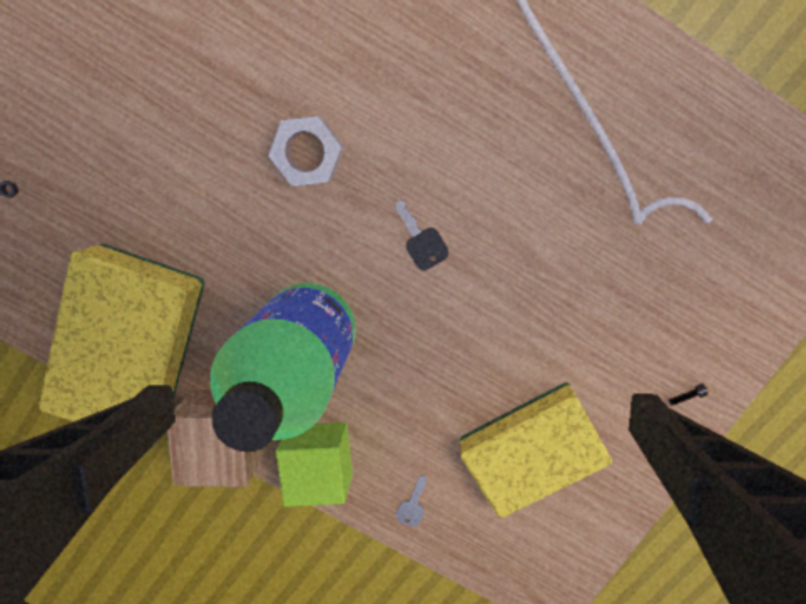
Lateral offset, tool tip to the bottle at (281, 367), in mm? About 69 mm left, I think.
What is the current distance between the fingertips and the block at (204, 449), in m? The fingertips are 0.301 m from the block at (204, 449).
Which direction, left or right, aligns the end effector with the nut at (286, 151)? That's left.
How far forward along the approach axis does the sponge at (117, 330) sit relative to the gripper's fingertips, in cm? About 24.3 cm along the axis.
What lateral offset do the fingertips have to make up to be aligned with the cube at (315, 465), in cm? From here, 7.4 cm left.
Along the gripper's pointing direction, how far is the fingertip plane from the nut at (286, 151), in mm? 266 mm along the approach axis.
